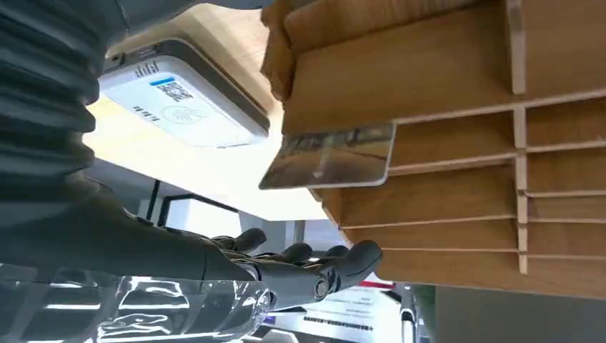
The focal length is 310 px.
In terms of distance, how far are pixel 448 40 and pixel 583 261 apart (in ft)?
0.483

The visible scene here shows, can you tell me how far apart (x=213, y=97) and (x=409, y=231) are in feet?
0.528

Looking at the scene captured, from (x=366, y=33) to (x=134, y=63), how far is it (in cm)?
14.9

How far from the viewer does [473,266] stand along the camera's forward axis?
196 mm

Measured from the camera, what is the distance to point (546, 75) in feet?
0.335

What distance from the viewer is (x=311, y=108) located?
0.146 metres

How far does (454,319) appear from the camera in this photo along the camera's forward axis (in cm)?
28.3

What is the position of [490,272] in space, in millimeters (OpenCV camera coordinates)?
(116, 61, 190)

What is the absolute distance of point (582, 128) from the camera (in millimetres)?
112

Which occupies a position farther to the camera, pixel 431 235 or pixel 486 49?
pixel 431 235

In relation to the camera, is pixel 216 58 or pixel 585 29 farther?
pixel 216 58

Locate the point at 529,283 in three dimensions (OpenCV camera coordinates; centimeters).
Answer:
(13.2, 6.4, 17.9)

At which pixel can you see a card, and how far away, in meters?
(330,156), 0.125 meters

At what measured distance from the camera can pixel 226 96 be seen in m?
0.226

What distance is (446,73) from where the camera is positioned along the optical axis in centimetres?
12.0

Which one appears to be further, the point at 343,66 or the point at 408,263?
the point at 408,263

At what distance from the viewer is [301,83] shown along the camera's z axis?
0.510ft

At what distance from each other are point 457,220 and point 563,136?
0.064 meters
